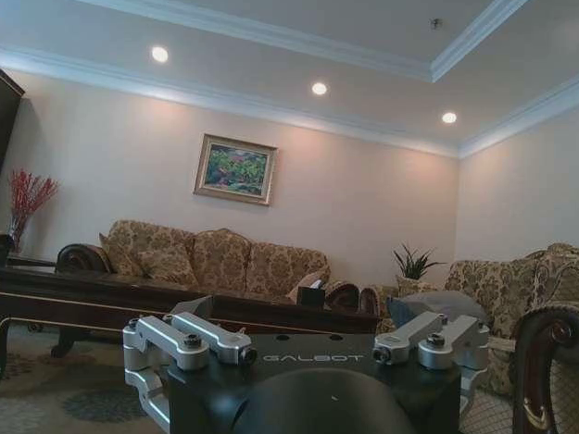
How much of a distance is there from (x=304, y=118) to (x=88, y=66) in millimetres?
2192

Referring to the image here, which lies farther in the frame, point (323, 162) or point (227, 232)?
point (323, 162)

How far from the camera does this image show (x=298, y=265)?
128.90 inches

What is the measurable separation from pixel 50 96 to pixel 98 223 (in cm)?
132.0

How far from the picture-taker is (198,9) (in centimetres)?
275.2

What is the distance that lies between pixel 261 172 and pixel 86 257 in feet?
5.92

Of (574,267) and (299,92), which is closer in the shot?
(574,267)

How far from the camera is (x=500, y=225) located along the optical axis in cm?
335.8

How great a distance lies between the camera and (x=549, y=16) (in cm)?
225.8

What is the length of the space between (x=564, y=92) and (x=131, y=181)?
3.80 metres

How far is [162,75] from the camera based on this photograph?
139.47 inches

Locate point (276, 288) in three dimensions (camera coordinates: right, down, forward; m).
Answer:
(-0.115, 0.626, 3.170)

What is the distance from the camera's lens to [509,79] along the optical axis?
292.1 cm

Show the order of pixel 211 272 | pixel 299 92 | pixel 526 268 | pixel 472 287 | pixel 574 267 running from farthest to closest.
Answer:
pixel 299 92 → pixel 211 272 → pixel 472 287 → pixel 526 268 → pixel 574 267

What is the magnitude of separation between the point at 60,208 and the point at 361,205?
9.550 ft

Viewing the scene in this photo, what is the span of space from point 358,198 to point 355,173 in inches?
10.71

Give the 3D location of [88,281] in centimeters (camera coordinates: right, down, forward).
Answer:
(-79.1, 25.6, 139.9)

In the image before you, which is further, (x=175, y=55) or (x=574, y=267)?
(x=175, y=55)

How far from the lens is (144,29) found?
2874 millimetres

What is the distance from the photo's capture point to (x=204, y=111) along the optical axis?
366.9 cm

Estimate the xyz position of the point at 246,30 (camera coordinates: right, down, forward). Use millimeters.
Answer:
(-333, -1461, 2813)

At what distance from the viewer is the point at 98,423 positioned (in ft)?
4.08

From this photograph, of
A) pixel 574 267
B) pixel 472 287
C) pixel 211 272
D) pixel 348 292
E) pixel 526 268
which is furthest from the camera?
pixel 211 272
